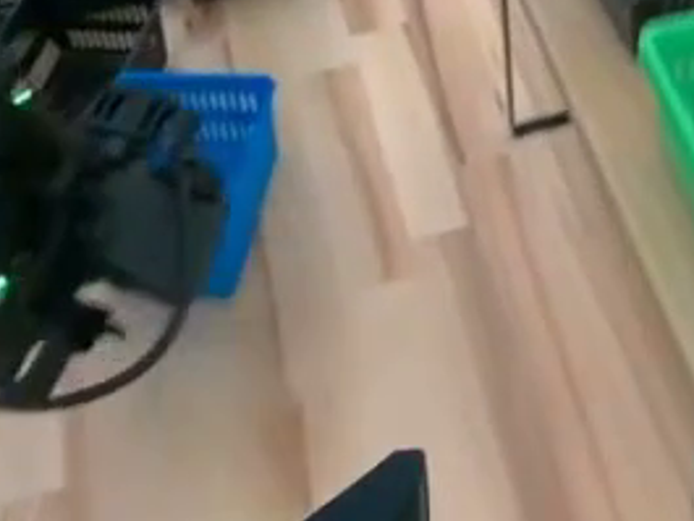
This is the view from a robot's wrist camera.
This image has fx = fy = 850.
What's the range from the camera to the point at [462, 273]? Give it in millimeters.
546 millimeters

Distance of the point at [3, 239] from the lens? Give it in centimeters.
35 centimeters

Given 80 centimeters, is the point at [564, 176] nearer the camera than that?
yes

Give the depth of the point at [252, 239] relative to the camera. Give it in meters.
0.60 meters

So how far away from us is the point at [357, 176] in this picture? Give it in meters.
0.61 meters

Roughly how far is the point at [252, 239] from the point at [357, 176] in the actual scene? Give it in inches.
3 inches

